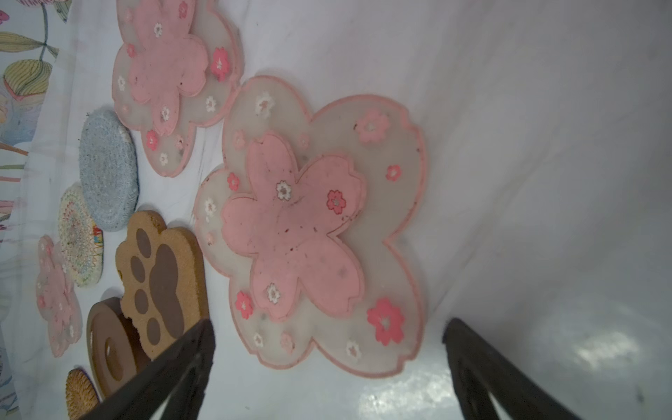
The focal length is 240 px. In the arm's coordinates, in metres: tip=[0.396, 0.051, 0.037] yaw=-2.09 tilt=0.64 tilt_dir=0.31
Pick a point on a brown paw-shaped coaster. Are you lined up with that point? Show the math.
Brown paw-shaped coaster: pixel (160, 277)
Spot straight below the gripper: (348, 306)
Offset right in the image ≈ -0.156 m
Offset up in the image ≈ -0.011 m, ignoring height (the point only appears above the landing spot because of the viewpoint)
Image right, in the arm's axes = (cos(yaw), sin(yaw)) = (cos(-2.09), sin(-2.09)) = (-0.496, -0.868)
Image up, in the arm's axes = (-sin(yaw), cos(yaw)) = (0.868, -0.496)
Move = offset right × image right + offset up × image up = -0.156 × (-0.496, -0.868) + (-0.011) × (0.868, -0.496) = (0.068, 0.141) m
Target = tip + move = (0.396, 0.051) + (0.068, 0.141) = (0.464, 0.192) m
Distance to move = √(0.068² + 0.141²) = 0.157 m
Lined up (within 0.02 m)? 0.157 ≥ 0.02, so no
